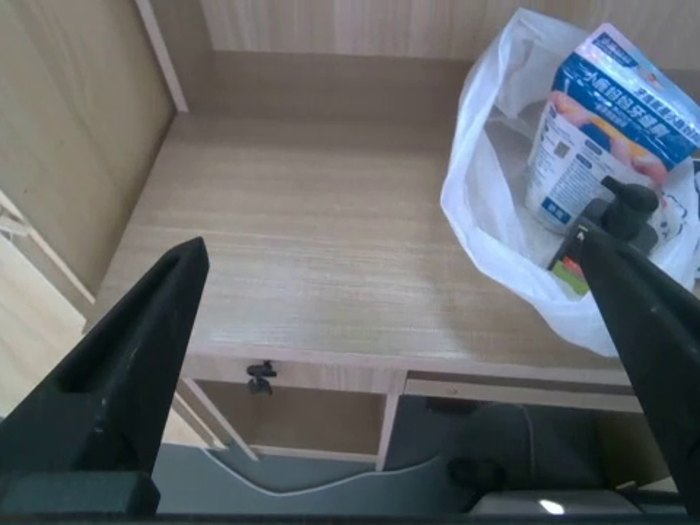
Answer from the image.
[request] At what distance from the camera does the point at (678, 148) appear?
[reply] 40.2 centimetres.
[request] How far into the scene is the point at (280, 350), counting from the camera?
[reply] 44.0 centimetres.
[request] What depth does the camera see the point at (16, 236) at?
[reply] 40.6 centimetres.
